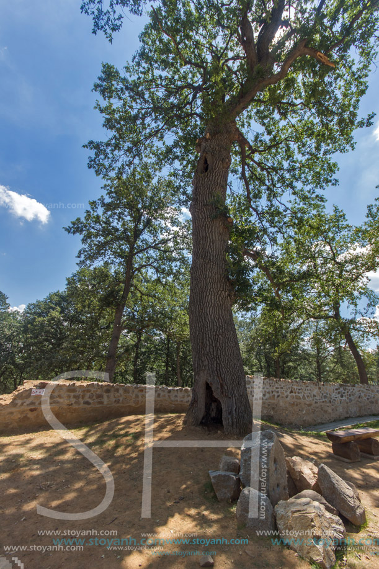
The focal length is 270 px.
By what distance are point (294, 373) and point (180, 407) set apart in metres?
19.7

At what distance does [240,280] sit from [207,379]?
223 cm

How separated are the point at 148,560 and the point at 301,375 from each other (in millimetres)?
26471

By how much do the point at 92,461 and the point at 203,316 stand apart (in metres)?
3.23

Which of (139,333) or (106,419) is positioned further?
(139,333)

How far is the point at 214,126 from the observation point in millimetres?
7258

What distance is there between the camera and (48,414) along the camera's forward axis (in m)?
6.13

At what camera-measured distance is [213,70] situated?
6652mm

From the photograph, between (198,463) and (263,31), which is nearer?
(198,463)

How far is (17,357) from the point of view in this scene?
72.2ft

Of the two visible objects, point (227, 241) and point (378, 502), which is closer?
point (378, 502)

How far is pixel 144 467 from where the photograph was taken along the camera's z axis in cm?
414

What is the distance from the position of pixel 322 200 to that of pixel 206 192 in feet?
15.8

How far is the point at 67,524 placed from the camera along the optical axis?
9.34 ft

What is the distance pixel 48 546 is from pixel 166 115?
376 inches

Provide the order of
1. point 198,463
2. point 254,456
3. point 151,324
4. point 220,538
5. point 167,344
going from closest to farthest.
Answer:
point 220,538 → point 254,456 → point 198,463 → point 151,324 → point 167,344

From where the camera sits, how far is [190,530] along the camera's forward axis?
2.75 metres

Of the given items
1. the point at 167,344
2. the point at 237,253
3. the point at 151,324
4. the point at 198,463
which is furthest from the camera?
the point at 167,344

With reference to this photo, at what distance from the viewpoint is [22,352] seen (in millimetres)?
21125

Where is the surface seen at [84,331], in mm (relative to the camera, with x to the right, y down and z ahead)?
(-5422, 2438, 14102)

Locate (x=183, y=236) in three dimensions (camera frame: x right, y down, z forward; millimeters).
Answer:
(-293, -2509, 14320)

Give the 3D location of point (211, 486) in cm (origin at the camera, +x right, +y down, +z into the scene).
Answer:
(29, 266, 359)

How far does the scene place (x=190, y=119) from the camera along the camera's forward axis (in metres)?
9.38
